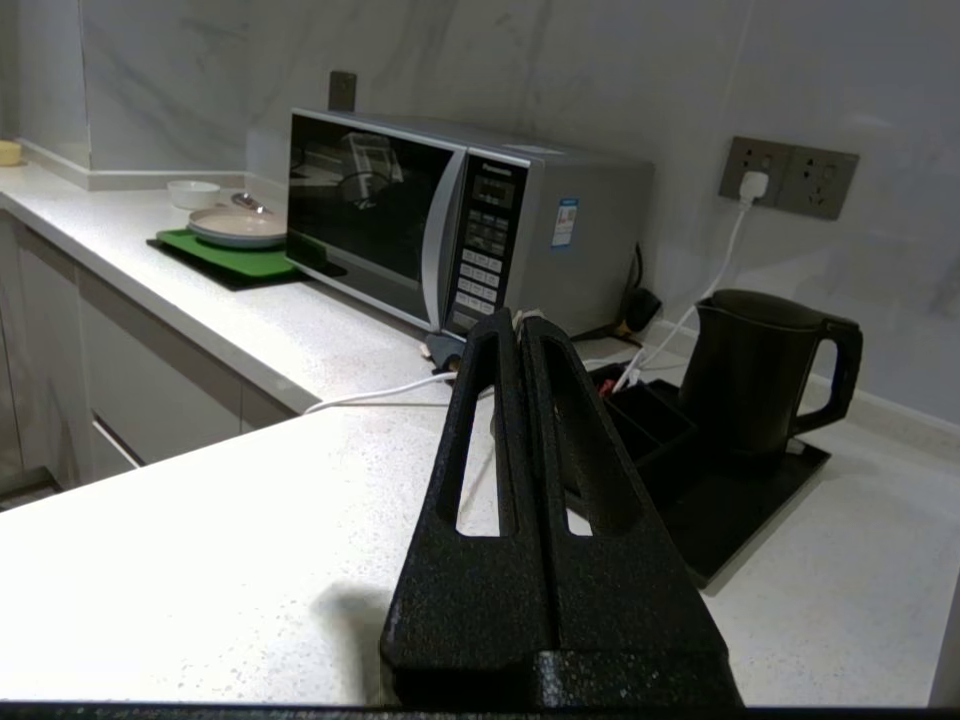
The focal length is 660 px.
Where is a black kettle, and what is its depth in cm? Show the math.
Location: (764, 331)
Endpoints: (690, 362), (852, 394)
Apparent span = sqrt((852 - 690)^2 + (394 - 362)^2) = 165 px
Actual span: about 18.2 cm
Distance from the camera = focal length * actual span / apparent span = 660 * 18.2 / 165 = 72.8 cm
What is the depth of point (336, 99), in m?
1.462
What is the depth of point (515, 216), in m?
0.801
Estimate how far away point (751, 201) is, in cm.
93.7
